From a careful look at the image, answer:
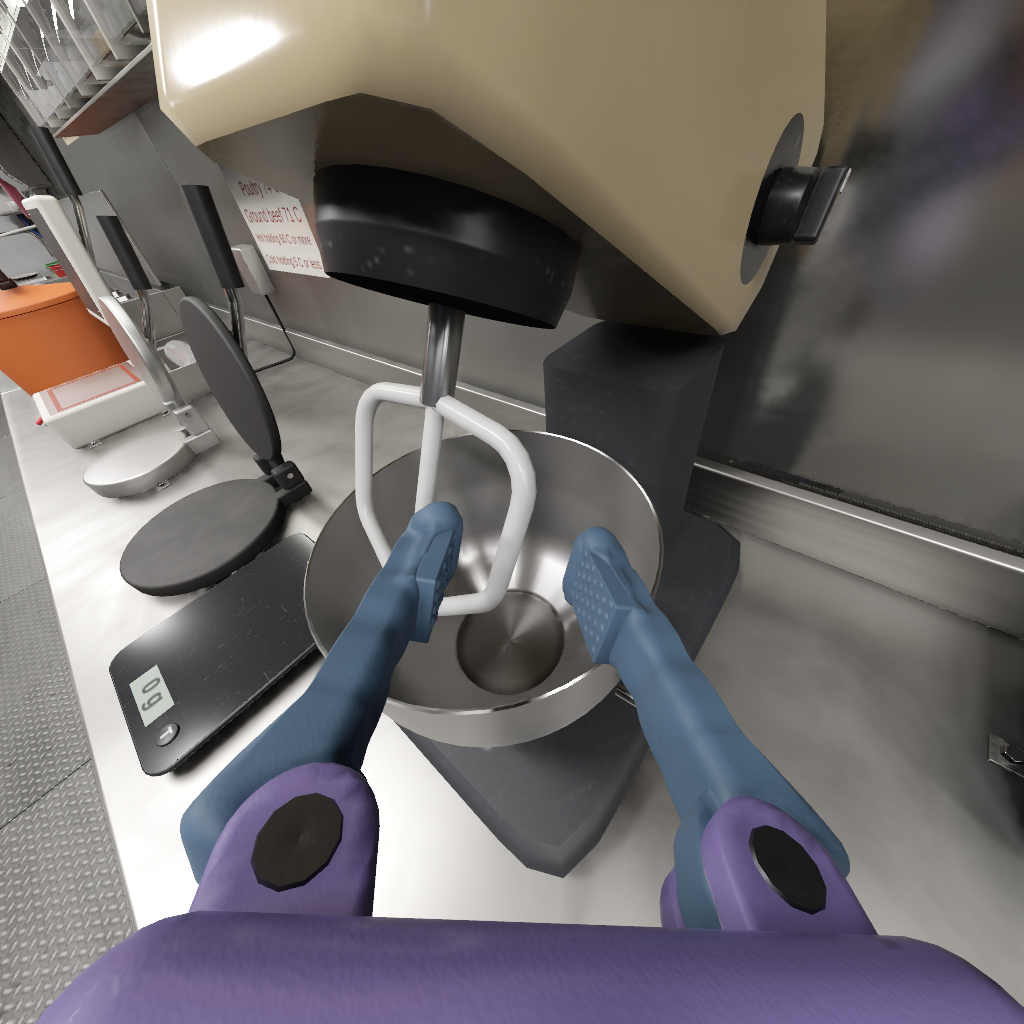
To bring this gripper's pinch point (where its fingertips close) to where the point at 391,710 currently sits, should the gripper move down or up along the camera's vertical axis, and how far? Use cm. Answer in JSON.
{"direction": "down", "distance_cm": 7.2}

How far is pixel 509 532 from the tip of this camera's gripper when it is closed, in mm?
9

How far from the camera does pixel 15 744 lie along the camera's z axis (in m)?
1.270

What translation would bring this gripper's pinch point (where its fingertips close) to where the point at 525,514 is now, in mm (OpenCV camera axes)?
(4, -13, 1)

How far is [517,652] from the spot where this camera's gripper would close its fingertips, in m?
0.204

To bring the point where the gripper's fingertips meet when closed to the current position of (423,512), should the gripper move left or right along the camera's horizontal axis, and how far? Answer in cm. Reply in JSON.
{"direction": "left", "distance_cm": 2.9}

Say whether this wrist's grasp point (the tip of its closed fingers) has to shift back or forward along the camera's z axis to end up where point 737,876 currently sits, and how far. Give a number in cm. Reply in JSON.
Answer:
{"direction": "back", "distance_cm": 8.5}

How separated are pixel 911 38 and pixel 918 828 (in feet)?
1.513

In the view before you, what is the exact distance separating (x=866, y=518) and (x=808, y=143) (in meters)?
0.291

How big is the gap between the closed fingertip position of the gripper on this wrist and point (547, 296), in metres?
0.085

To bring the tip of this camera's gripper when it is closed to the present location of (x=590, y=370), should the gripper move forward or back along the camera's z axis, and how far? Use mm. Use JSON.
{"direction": "forward", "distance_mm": 129}

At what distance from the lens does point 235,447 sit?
2.287ft

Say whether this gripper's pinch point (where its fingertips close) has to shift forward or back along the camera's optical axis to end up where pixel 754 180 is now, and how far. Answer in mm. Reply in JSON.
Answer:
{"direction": "forward", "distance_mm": 29}

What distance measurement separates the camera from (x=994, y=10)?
0.593 feet

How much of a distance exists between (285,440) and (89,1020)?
2.595 feet

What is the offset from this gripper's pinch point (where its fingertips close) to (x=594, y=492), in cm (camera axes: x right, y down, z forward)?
(6.1, -2.9, 14.7)

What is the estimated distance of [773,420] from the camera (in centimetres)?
35.3

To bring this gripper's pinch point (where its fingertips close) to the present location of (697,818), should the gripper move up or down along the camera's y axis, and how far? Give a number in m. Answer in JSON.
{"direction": "down", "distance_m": 0.036}

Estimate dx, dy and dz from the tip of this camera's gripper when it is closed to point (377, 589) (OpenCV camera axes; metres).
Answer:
(-0.033, 0.004, -0.046)

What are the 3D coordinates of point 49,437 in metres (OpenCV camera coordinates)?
(-1.010, -0.163, 0.823)
